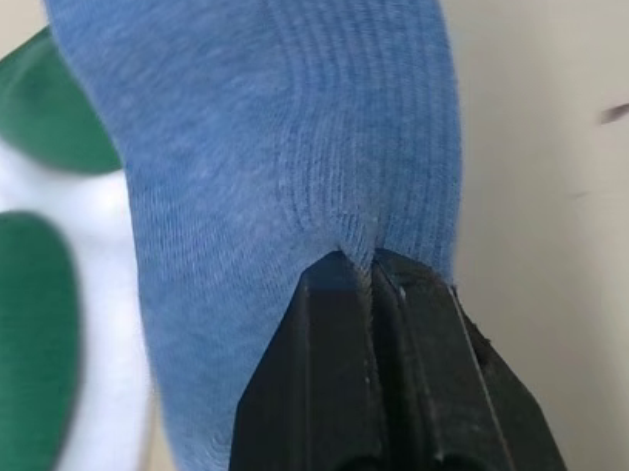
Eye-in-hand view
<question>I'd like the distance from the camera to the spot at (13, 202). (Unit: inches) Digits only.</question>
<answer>6.4</answer>
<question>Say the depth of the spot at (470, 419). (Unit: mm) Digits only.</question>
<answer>62</answer>
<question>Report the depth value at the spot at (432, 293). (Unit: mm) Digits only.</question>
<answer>79</answer>
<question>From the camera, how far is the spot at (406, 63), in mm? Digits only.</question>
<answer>110</answer>
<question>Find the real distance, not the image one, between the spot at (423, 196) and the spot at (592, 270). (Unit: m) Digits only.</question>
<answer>0.030</answer>
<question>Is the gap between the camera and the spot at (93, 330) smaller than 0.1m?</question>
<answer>No.</answer>
